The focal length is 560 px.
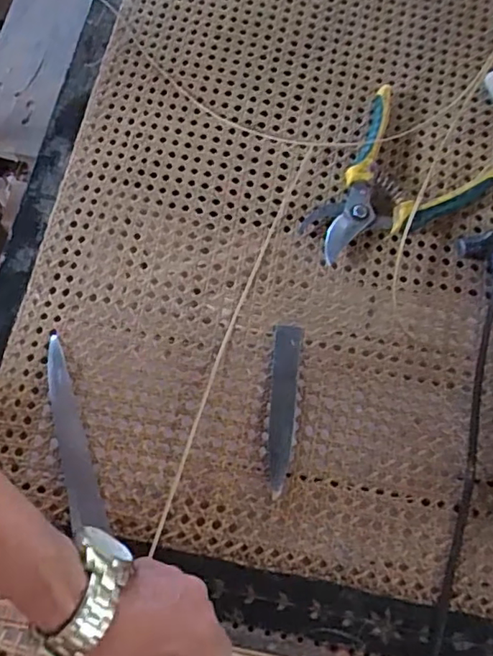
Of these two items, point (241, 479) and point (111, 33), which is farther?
point (111, 33)

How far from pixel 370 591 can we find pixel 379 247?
286 mm

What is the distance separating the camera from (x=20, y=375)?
470mm

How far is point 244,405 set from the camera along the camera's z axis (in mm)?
475

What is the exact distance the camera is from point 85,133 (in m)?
0.527

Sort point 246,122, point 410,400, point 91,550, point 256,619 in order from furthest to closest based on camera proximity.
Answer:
point 246,122, point 410,400, point 256,619, point 91,550

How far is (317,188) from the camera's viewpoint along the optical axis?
526 millimetres

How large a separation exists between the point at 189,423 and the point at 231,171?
0.235 m

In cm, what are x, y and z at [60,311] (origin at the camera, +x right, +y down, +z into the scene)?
(-16.1, -1.4, 48.5)

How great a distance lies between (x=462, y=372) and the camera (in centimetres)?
48.9

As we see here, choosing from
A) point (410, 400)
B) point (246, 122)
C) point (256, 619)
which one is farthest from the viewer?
point (246, 122)

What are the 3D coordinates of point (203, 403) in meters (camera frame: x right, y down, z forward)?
(-0.036, 0.062, 0.472)

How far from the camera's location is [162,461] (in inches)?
18.08

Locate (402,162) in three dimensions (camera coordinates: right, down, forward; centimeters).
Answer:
(14.9, -15.8, 53.5)

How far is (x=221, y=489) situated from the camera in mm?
457

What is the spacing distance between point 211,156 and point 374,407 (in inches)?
10.82

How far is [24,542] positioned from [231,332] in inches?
9.24

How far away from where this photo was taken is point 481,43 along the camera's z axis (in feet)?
1.867

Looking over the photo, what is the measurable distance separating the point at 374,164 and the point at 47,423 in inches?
14.34

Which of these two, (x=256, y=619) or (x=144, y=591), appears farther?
(x=256, y=619)

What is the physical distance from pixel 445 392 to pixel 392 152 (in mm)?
231

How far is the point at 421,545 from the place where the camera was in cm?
45.3

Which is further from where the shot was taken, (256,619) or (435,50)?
(435,50)
